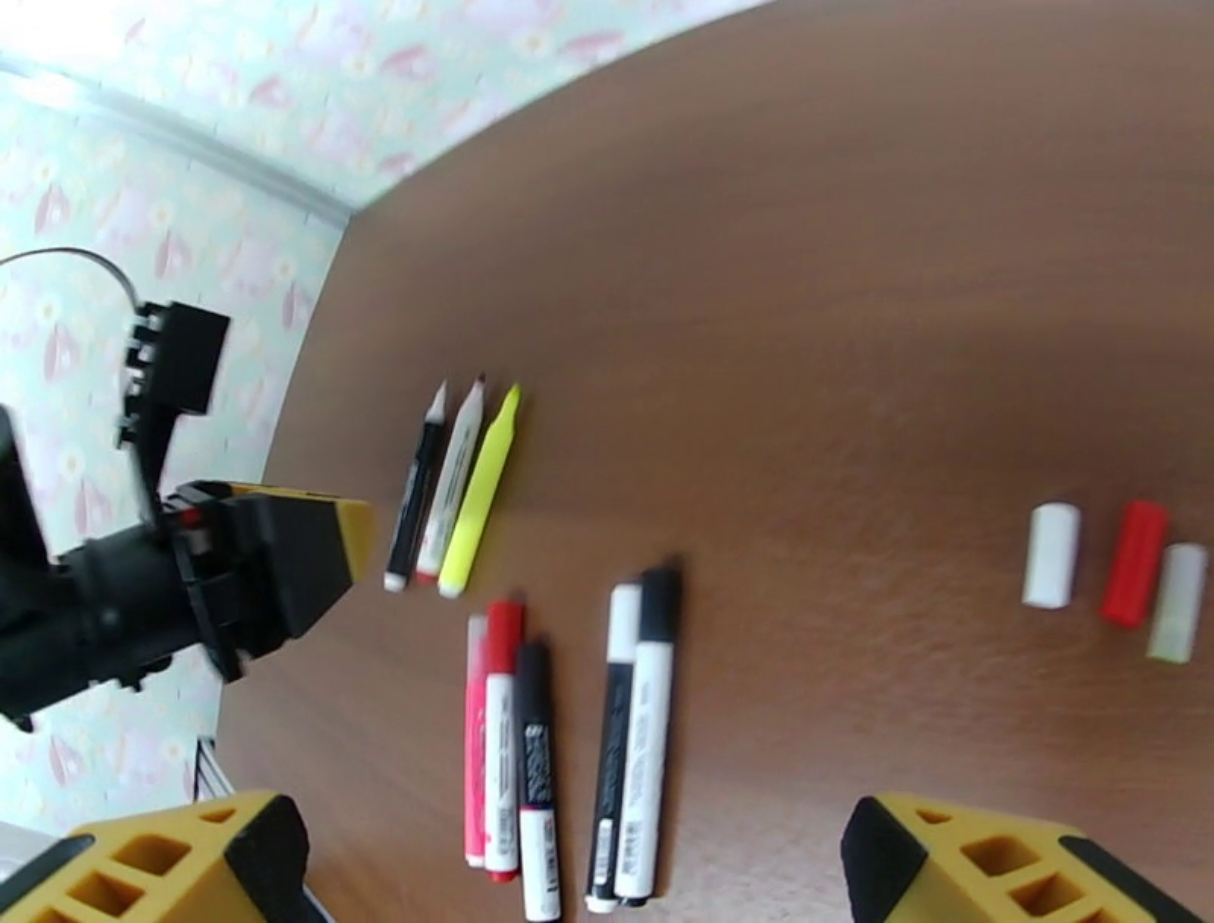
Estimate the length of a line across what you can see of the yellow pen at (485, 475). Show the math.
Actual size ≈ 12.8 cm
Opposite edges: (447, 597), (515, 384)
Size in pixels = √((515 − 447)² + (597 − 384)²) = 224 px
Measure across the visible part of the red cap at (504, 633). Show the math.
Actual size ≈ 3.7 cm
Opposite edges: (502, 673), (506, 599)
Size in pixels = √((506 − 502)² + (673 − 599)²) = 74 px
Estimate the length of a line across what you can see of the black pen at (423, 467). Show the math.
Actual size ≈ 14.2 cm
Opposite edges: (394, 591), (444, 381)
Size in pixels = √((444 − 394)² + (591 − 381)²) = 216 px
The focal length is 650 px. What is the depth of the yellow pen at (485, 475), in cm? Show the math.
Distance = focal length × actual size ÷ size in pixels = 650 × 12.8 ÷ 224 = 37.1 cm
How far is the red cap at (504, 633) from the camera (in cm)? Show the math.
Distance = focal length × actual size ÷ size in pixels = 650 × 3.7 ÷ 74 = 32.5 cm
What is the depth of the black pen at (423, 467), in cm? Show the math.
Distance = focal length × actual size ÷ size in pixels = 650 × 14.2 ÷ 216 = 42.7 cm
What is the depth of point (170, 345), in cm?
20.1
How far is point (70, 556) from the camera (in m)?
0.191
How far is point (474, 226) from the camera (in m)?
0.478
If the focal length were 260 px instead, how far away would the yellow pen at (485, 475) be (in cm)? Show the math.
Distance = focal length × actual size ÷ size in pixels = 260 × 12.8 ÷ 224 = 14.9 cm
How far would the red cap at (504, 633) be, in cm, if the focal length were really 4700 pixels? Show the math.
Distance = focal length × actual size ÷ size in pixels = 4700 × 3.7 ÷ 74 = 235.0 cm
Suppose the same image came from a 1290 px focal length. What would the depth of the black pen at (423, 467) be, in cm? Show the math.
Distance = focal length × actual size ÷ size in pixels = 1290 × 14.2 ÷ 216 = 84.8 cm
